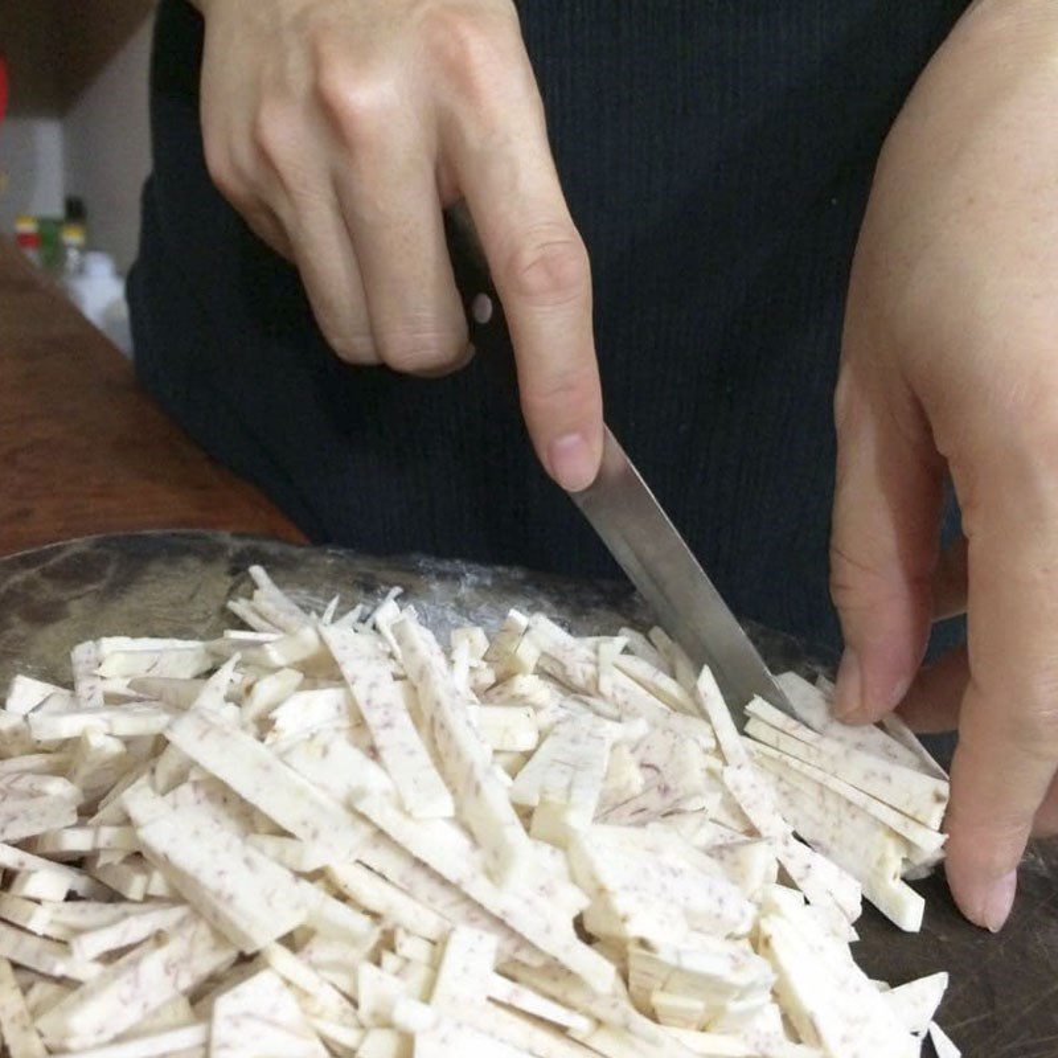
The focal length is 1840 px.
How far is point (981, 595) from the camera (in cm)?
36.0
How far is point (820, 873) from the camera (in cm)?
37.5
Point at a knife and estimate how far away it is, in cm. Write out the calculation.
Location: (628, 511)
Endpoints: (446, 217), (791, 713)
Apparent span = √((791 - 446)² + (713 - 217)²) = 604 px
True span ≈ 13.5 cm
Depth = focal length × true span / apparent span = 1840 × 13.5 / 604 = 41.1 cm
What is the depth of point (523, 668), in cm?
39.9
